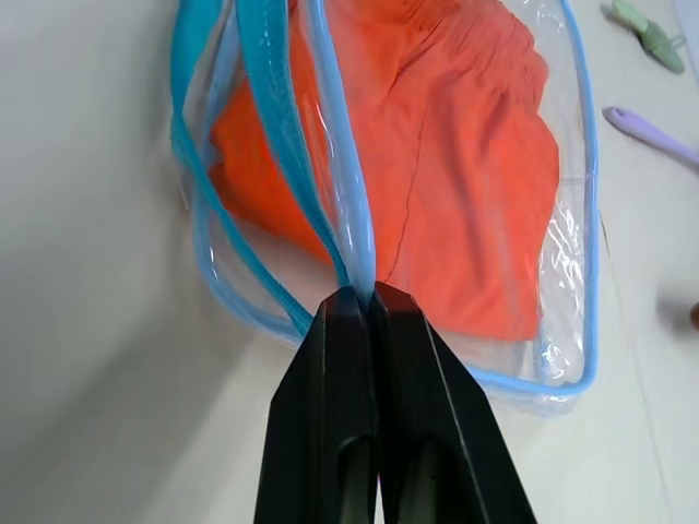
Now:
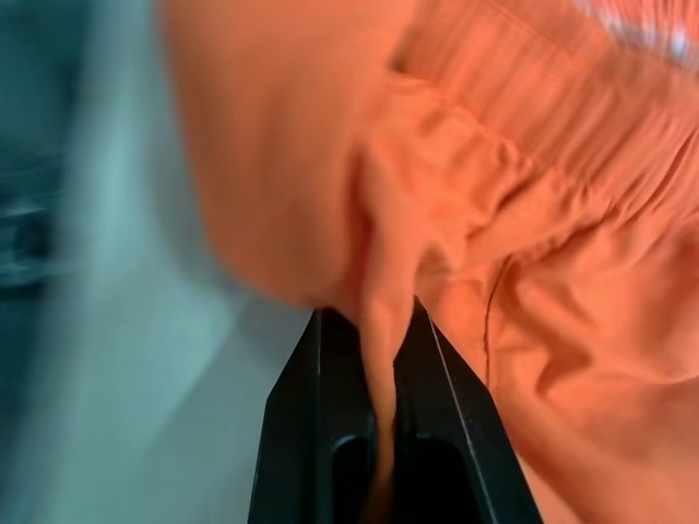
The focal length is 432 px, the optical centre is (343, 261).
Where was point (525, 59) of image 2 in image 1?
out of view
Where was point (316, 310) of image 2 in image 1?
moved
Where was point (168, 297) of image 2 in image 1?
out of view
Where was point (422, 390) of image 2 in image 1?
on the gripper
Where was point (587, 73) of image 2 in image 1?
out of view
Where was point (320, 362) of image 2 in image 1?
on the gripper
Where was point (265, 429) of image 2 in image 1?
on the gripper
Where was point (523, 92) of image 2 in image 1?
out of view
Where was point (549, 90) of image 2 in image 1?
out of view
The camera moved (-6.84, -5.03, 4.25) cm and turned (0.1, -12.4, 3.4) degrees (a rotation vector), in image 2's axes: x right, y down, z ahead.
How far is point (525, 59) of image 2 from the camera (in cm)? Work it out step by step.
In image 1: out of view, so can't triangulate
Estimated depth ≈ 9.5 cm
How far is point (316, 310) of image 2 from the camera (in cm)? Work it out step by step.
In image 1: it moved, so can't triangulate
Estimated depth ≈ 6.7 cm
